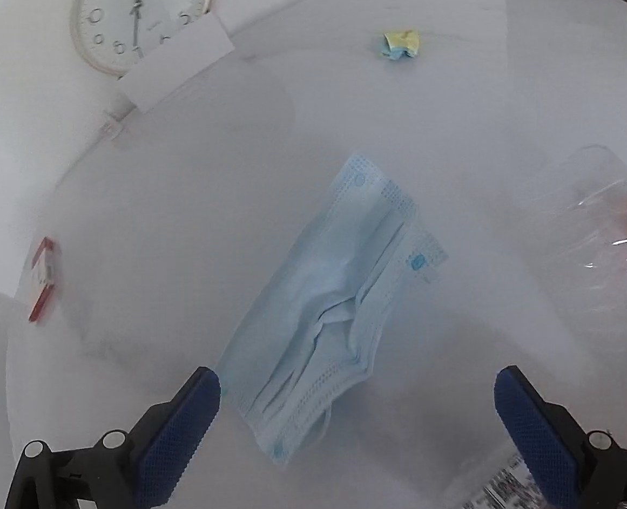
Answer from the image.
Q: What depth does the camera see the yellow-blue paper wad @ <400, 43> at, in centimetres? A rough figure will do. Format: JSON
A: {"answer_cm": 27}
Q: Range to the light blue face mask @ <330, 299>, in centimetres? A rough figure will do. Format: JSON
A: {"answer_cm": 20}
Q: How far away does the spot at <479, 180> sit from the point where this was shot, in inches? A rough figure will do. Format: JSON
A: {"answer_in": 8}
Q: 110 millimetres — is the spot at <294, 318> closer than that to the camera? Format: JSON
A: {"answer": false}
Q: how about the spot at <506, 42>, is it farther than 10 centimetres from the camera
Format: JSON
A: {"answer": true}
